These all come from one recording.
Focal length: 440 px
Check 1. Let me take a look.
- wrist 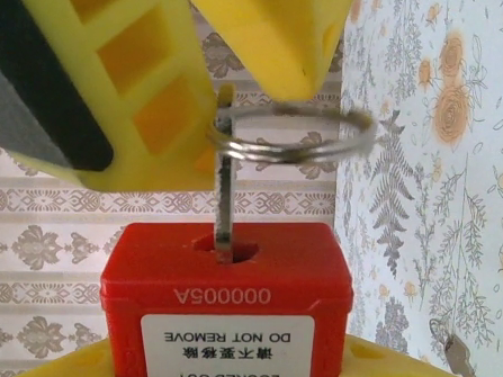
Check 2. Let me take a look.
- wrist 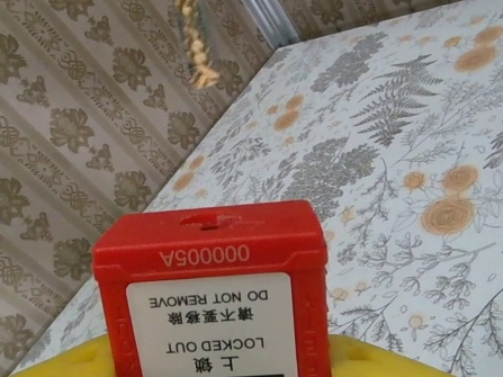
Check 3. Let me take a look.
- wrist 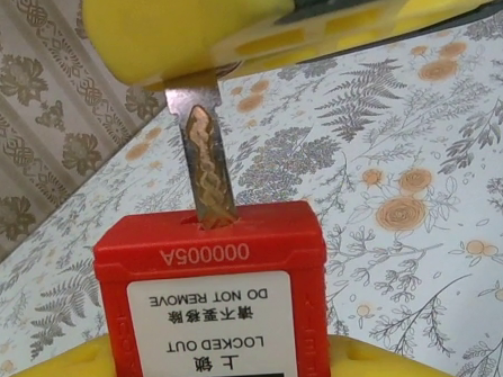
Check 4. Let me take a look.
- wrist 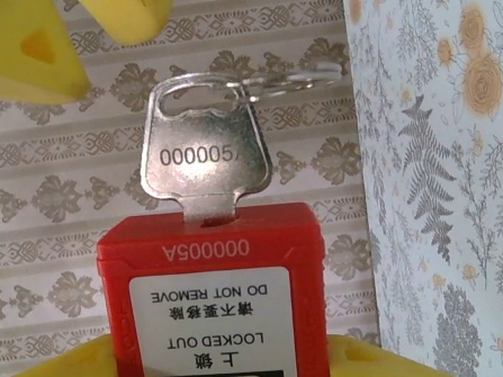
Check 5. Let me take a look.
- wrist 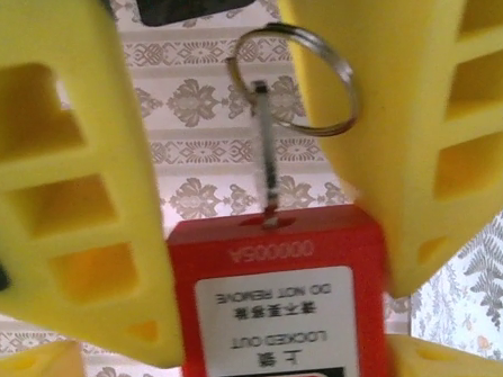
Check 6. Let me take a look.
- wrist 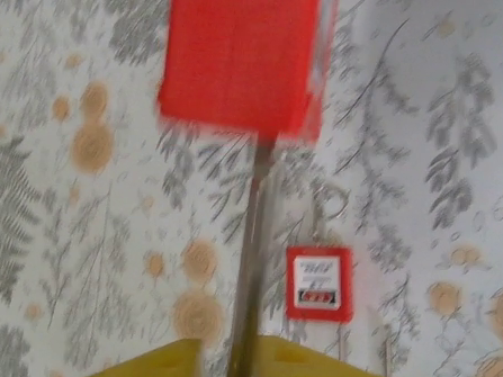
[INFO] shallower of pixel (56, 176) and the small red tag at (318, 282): the small red tag at (318, 282)
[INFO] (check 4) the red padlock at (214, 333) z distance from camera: 7.3 centimetres
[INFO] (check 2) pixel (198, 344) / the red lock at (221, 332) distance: 0.4 centimetres
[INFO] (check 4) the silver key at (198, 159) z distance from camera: 8.5 centimetres
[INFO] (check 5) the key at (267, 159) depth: 7.4 centimetres
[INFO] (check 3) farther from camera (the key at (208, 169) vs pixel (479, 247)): pixel (479, 247)
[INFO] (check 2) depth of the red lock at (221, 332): 7.3 centimetres
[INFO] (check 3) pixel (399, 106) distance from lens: 48.7 centimetres
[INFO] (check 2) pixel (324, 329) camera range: 7.4 centimetres
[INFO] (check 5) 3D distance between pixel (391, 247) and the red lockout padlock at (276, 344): 2.6 centimetres
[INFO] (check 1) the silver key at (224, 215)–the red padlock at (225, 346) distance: 2.0 centimetres
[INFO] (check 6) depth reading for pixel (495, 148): 26.4 centimetres
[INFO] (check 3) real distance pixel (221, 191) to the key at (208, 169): 0.4 centimetres
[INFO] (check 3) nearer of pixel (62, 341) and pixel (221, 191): pixel (221, 191)
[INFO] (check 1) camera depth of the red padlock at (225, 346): 6.7 centimetres
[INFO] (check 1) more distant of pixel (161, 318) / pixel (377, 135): pixel (377, 135)
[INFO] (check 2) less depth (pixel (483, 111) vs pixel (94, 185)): pixel (483, 111)
